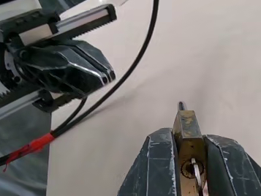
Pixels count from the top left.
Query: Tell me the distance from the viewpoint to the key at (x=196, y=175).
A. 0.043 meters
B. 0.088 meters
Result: B.
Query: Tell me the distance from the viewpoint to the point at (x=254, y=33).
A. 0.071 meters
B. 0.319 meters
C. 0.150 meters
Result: B.
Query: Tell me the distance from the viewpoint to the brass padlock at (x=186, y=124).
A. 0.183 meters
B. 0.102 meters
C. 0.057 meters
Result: B.
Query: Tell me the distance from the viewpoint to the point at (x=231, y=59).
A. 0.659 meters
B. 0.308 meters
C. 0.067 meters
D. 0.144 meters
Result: B.
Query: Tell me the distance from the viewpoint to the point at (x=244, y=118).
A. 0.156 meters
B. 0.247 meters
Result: B.
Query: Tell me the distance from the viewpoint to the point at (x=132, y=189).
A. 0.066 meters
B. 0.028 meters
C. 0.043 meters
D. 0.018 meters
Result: A.
